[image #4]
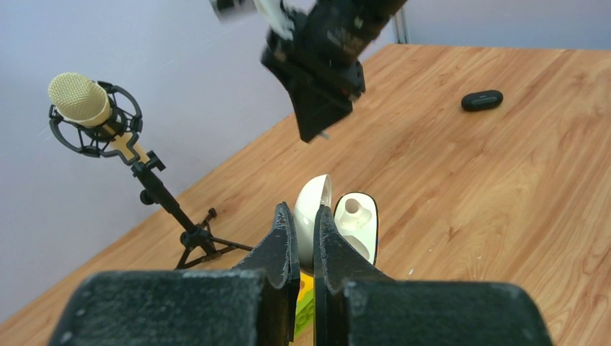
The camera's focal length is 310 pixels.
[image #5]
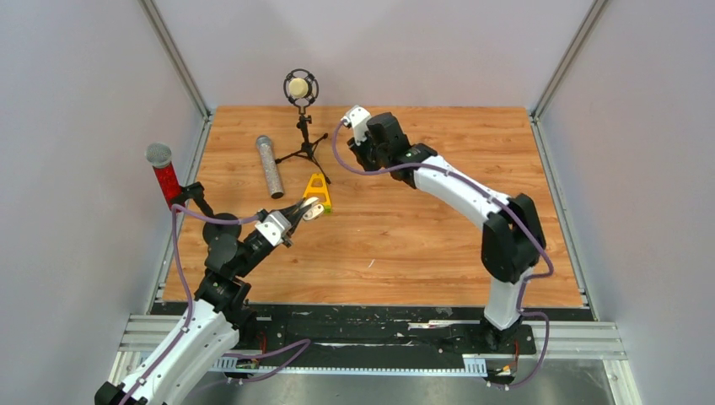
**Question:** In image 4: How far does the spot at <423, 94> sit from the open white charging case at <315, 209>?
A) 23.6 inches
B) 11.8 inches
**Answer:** A)

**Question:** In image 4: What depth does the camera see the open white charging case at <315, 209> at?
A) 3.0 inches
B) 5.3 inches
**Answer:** B)

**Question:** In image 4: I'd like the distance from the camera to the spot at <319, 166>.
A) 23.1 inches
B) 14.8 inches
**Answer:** A)

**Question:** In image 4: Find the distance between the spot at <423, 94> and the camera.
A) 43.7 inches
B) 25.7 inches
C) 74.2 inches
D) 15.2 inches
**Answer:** B)

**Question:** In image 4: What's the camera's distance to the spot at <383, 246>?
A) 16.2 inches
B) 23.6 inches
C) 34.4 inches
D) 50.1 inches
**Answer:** A)

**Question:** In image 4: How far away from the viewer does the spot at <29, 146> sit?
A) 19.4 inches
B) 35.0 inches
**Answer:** A)

